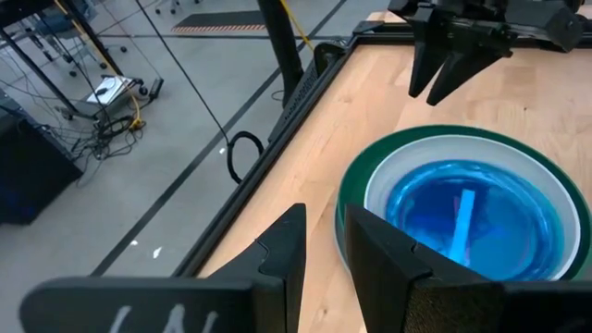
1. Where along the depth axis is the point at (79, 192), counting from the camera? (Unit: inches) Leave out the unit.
79.4
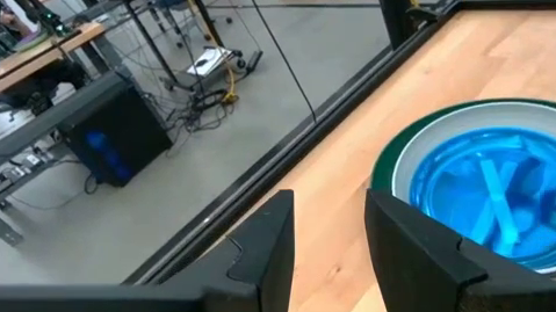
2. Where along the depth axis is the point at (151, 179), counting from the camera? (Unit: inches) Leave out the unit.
96.9
